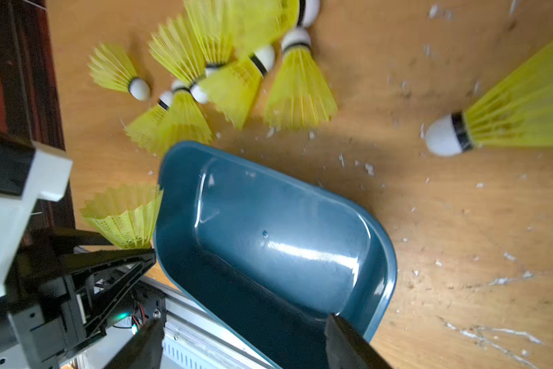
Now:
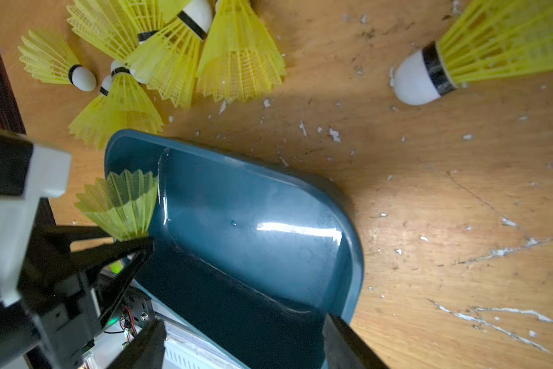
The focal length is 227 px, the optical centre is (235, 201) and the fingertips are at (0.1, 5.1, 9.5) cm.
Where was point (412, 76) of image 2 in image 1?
[441, 133]
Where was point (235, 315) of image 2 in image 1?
[260, 316]
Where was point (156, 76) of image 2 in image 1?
[225, 103]
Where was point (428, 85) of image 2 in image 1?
[453, 142]
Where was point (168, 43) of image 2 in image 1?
[238, 77]
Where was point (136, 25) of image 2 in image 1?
[206, 55]
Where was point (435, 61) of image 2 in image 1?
[459, 125]
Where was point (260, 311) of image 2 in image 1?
[281, 317]
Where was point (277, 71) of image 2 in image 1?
[325, 111]
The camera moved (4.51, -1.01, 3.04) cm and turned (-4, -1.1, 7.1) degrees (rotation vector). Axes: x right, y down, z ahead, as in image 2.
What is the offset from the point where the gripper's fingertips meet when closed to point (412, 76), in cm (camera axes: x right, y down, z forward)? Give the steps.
In image 1: (441, 133)
Lens distortion: small
Corrected for the turn = (441, 133) rotated by (4, 1.1, -7.1) degrees = (444, 87)
Disparity in x = 444 − 412 = 32 px
Pixels from centre = 444 − 235 = 209 px
Depth = (focal length × move right − pixels from centre × move ahead) / disparity = (227 × 4.51 − 209 × 3.04) / 32 = (1023.77 − 635.36) / 32 = 388.41 / 32 = 12.1 cm
Right of the camera ≈ 9.5 cm
Down from the camera ≈ -6.3 cm
From the fingertips = (right, down, depth) − fingertips = (9.5, -6.3, 12.1) − (0.1, 5.1, 9.5) = (9.4, -11.4, 2.6) cm
If I closed now, would that point be between the fingertips? no
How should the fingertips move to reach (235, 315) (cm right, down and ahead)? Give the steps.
In image 1: (260, 316)
Lens distortion: small
Corrected for the turn = (260, 316) rotated by (4, 1.1, -7.1) degrees = (276, 293)
Disparity in x = 276 − 235 = 41 px
Pixels from centre = 276 − 235 = 41 px
Depth = (focal length × move right − pixels from centre × move ahead) / disparity = (227 × 4.51 − 41 × 3.04) / 41 = (1023.77 − 124.64) / 41 = 899.13 / 41 = 21.9 cm
Right of the camera ≈ 0.0 cm
Down from the camera ≈ 10.1 cm
From the fingertips = (right, down, depth) − fingertips = (0.0, 10.1, 21.9) − (0.1, 5.1, 9.5) = (-0.1, 5.0, 12.4) cm
If I closed now, would that point be between the fingertips? no
